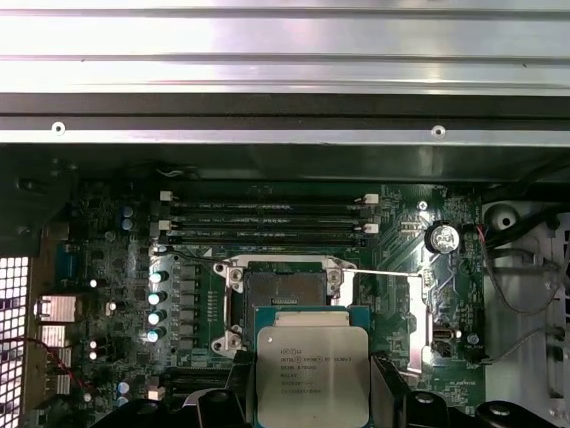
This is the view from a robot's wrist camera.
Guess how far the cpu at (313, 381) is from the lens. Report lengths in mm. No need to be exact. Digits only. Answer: 151
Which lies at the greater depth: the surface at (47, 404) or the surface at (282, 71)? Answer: surface at (282, 71)
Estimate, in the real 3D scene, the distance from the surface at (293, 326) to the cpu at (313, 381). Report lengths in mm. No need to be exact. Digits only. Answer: 22
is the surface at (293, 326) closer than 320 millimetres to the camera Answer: yep
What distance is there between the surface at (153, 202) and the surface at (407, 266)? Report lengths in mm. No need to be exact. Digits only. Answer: 190
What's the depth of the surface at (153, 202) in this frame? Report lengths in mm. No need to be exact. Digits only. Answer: 290
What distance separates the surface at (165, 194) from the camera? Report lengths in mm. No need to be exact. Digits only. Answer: 273
